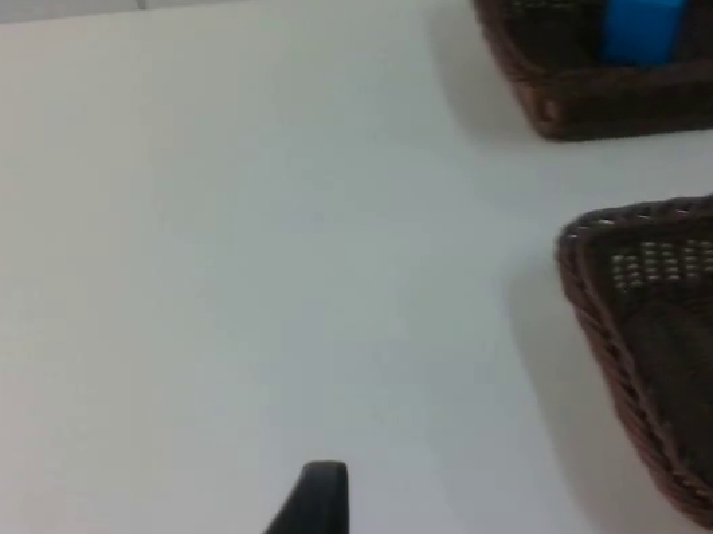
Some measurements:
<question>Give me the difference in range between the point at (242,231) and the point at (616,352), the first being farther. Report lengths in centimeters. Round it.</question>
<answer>15 cm</answer>
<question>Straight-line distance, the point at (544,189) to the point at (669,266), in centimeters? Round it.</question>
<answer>12 cm</answer>
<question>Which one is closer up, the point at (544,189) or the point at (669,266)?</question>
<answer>the point at (669,266)</answer>
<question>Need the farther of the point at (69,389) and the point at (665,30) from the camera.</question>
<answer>the point at (665,30)</answer>
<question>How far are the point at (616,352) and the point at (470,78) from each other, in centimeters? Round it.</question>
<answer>32 cm</answer>
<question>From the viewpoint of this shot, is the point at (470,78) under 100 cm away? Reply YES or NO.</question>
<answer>YES</answer>
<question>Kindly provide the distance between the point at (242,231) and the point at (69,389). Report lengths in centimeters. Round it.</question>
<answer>15 cm</answer>
